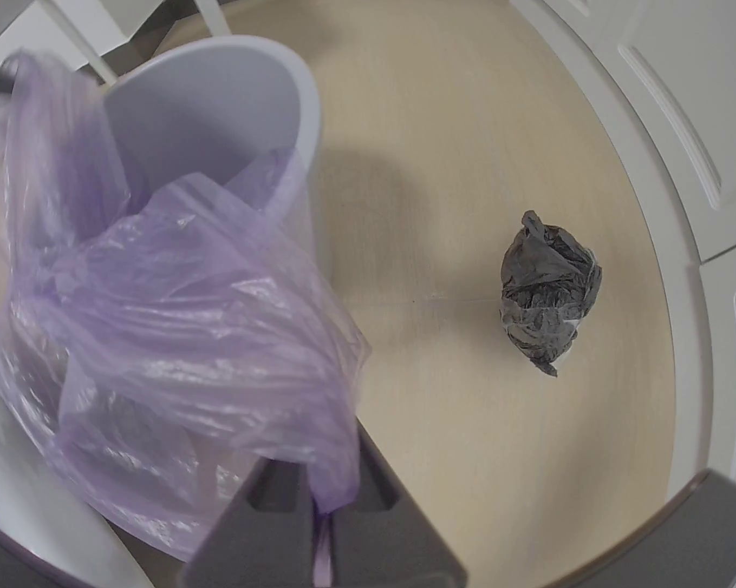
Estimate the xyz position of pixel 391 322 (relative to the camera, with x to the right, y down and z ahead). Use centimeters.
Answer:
(2.8, 3.3, 33.2)

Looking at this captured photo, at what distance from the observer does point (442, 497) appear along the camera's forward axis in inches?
11.26

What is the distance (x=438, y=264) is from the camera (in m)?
0.346

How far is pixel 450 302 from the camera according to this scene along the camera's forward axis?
1.101 feet

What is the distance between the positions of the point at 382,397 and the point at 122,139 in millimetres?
371

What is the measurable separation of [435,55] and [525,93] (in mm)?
188

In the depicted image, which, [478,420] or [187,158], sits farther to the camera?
[478,420]

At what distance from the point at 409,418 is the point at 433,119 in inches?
16.81

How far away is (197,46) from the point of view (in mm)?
132

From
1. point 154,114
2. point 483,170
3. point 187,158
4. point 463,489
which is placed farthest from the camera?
point 483,170

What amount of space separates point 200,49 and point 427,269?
32.0 cm

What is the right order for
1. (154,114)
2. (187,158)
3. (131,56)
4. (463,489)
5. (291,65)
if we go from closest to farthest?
(291,65) → (154,114) → (187,158) → (463,489) → (131,56)

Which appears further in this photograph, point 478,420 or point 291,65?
point 478,420

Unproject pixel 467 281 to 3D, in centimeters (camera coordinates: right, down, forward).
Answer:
(12.2, -1.4, 34.1)

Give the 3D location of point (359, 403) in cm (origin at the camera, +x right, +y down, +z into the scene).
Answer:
(-0.7, 12.4, 31.0)

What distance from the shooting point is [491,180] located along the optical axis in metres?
0.371

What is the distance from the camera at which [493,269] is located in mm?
344

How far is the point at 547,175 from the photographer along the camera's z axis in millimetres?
373

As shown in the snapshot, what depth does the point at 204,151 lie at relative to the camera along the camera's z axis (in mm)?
226

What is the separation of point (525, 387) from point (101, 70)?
1062 mm

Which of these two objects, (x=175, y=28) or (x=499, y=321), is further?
(x=175, y=28)

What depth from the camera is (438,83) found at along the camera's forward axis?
16.36 inches

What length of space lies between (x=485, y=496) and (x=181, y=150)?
0.501 m
